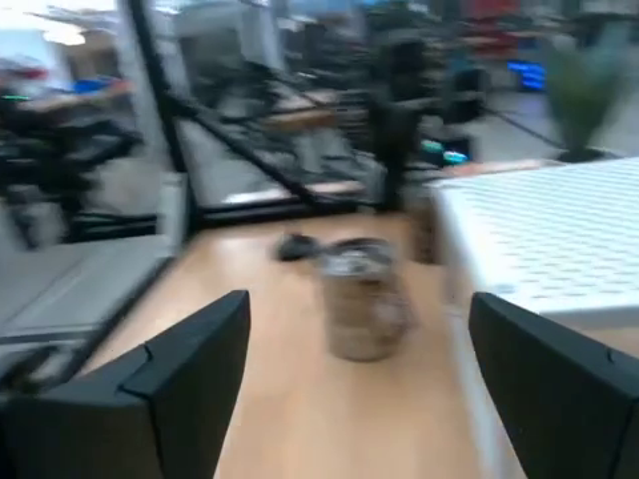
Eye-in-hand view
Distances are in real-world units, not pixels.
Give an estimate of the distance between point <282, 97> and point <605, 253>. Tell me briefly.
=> That's roughly 213.6 centimetres.
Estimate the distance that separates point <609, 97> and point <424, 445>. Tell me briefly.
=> 49.0 centimetres
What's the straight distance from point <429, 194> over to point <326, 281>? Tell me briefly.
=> 20.7 centimetres
